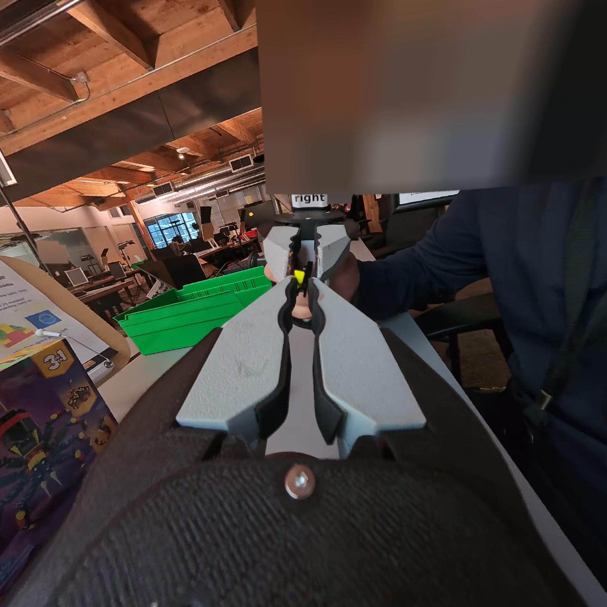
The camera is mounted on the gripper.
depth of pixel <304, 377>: 33.3 cm
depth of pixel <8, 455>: 20.0 cm
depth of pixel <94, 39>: 302.7 cm
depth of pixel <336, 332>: 9.4 cm
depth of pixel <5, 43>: 226.4 cm
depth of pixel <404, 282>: 41.3 cm
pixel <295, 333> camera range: 46.7 cm
